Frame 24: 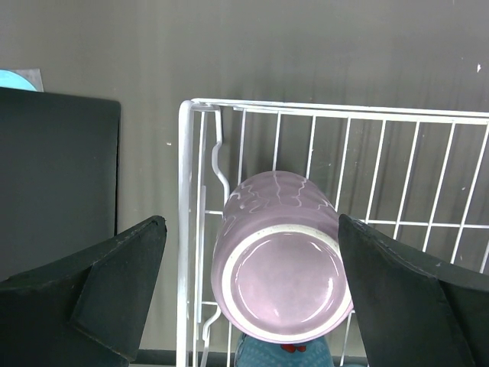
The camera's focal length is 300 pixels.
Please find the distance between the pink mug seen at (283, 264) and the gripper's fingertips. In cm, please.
3.0

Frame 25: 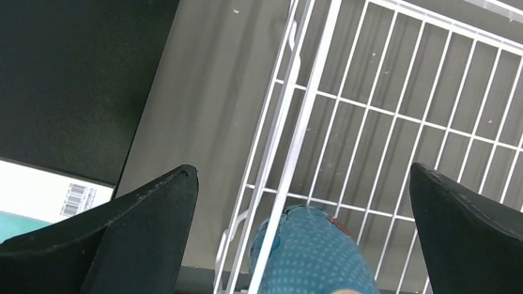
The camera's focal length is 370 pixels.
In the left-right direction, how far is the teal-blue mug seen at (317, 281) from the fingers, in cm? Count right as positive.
1.0

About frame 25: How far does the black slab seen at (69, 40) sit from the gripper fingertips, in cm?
23.2

